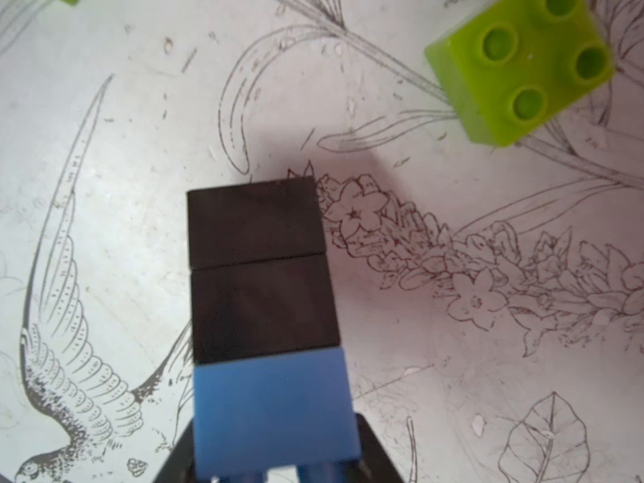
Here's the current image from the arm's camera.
Prompt: What left/right and up/down correction puts the lime brick seen at (525,58) dead ahead of the jaws?
Response: Right: 6.2 cm and up: 7.9 cm.

Prompt: How much approach distance remains between the fingertips and the lime brick seen at (525,58)?
Response: 4.1 cm.

